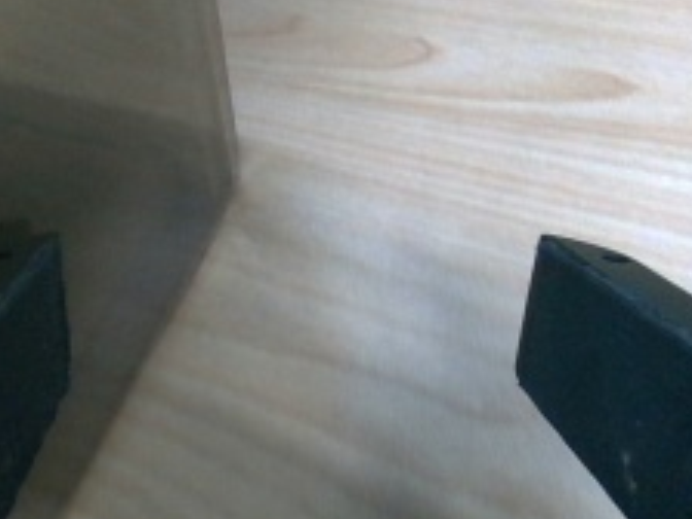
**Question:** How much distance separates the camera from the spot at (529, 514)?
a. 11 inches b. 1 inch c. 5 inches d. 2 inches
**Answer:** c.

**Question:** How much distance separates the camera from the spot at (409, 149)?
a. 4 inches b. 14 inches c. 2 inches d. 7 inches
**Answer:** d.

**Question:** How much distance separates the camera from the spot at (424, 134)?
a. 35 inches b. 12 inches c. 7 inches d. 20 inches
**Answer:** c.

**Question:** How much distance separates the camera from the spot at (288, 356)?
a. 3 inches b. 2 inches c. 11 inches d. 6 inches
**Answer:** d.

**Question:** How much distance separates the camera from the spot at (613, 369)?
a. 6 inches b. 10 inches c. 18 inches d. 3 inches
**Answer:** d.

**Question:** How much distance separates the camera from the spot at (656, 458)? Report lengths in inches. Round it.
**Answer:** 3 inches

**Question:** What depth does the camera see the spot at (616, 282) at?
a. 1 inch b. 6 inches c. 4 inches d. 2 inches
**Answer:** c.

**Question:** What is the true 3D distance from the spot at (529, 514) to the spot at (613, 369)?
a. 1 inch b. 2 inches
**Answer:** b.

